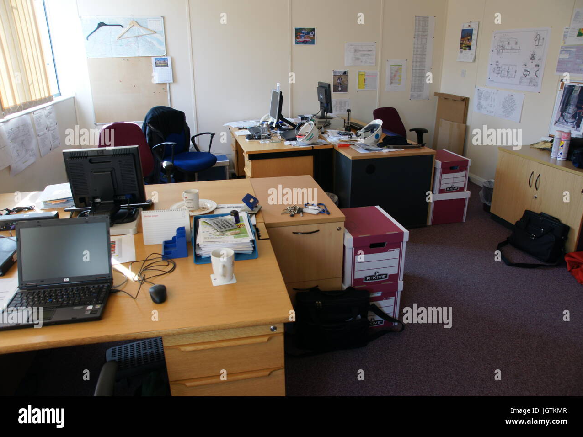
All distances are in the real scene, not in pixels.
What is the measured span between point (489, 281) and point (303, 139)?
1.98 m

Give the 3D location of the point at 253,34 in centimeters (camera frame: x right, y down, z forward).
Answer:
(-46, -222, 497)

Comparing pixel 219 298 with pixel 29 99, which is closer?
pixel 219 298

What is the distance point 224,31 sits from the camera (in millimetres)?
4889

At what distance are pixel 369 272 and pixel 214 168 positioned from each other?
9.01ft

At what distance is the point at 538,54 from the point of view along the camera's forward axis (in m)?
4.01

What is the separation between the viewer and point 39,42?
402cm

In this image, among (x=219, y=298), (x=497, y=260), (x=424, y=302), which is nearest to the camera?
(x=219, y=298)

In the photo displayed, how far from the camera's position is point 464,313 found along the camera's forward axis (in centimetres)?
270

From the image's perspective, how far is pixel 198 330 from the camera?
142cm

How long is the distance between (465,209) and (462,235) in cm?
36

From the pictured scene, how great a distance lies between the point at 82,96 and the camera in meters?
4.77

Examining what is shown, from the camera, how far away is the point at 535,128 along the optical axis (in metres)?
4.17

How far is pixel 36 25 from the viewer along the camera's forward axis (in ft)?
13.0

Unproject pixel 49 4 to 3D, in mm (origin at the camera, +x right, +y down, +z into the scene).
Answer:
(-2583, -2278, 4406)

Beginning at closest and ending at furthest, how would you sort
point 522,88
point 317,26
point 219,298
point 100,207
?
point 219,298, point 100,207, point 522,88, point 317,26

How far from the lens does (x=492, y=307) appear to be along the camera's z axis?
2762 mm

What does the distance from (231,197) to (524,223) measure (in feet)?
8.41

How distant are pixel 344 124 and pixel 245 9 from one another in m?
1.78

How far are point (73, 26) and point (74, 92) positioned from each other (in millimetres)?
703

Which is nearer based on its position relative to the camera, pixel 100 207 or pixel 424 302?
pixel 100 207

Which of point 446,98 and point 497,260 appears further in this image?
point 446,98

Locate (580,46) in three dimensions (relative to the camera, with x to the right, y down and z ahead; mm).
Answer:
(2497, -1481, 3554)
